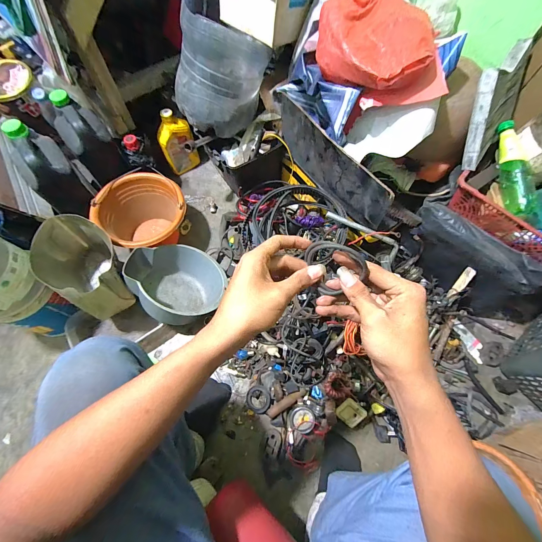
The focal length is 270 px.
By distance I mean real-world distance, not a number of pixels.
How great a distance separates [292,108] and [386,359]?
68.5 centimetres

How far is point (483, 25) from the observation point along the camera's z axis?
61.7cm

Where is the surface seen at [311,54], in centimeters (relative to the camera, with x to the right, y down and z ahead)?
(9.2, -48.6, 60.6)

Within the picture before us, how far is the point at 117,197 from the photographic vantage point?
81.0 cm

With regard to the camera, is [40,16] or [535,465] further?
[40,16]

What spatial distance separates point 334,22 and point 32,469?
2.596 feet

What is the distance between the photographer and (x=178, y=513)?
0.366m

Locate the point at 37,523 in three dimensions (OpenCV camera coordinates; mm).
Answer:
(-190, 205, 219)

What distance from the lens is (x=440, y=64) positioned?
53.5 cm

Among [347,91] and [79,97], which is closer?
[347,91]

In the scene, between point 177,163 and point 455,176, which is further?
point 177,163

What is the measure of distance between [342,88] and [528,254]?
1.879ft

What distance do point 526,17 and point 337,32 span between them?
1.350 ft

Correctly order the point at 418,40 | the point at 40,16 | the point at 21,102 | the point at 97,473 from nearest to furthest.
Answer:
1. the point at 97,473
2. the point at 418,40
3. the point at 40,16
4. the point at 21,102

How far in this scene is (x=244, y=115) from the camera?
2.596 feet

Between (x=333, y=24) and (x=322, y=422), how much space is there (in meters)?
0.894

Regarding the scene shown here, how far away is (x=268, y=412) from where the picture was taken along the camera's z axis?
69.2 centimetres

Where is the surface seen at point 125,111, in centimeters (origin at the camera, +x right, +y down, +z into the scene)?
(-44.0, -48.2, 81.6)

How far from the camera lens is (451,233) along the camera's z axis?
2.222ft

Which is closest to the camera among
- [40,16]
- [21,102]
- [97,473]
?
[97,473]

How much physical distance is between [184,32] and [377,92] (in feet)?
1.559

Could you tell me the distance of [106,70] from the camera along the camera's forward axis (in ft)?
2.340

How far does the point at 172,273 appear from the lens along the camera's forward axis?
816 millimetres
